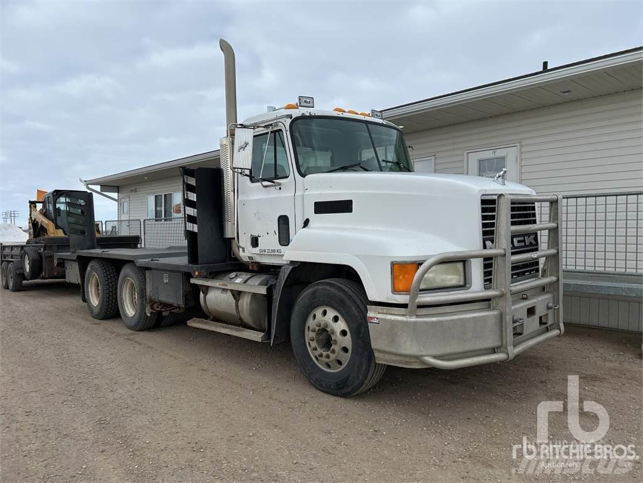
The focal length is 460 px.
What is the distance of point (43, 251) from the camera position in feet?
36.8

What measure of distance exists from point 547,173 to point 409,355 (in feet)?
21.2

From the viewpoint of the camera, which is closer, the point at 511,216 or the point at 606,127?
the point at 511,216

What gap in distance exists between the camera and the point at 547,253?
4.46 meters

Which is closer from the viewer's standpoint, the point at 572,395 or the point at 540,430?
the point at 540,430

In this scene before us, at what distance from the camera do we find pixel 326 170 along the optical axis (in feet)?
15.7

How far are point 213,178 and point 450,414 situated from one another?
390cm

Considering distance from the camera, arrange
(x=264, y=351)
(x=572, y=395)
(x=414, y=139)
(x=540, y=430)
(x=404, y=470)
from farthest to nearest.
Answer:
1. (x=414, y=139)
2. (x=264, y=351)
3. (x=572, y=395)
4. (x=540, y=430)
5. (x=404, y=470)

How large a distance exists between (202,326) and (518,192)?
388cm

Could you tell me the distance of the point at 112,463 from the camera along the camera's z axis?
3.15m

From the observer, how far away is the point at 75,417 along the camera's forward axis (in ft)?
12.8

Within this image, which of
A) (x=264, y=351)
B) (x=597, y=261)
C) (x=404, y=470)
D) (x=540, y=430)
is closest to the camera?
(x=404, y=470)

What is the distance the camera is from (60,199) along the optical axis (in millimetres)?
12953

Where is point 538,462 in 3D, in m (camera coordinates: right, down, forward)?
(1.47, 1.50, 3.15)

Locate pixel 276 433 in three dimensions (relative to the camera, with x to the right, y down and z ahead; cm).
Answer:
(-35, 148, 358)

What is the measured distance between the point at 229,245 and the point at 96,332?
2.81 m

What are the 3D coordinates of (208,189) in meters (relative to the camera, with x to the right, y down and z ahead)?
(-1.43, -0.66, 5.88)

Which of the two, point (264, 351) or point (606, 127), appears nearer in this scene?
point (264, 351)

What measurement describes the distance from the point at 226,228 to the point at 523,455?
4.10 meters

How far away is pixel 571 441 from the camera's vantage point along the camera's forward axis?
11.3 feet

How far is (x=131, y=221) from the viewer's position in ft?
55.3

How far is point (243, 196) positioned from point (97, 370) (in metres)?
2.54

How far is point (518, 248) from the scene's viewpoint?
13.9 ft
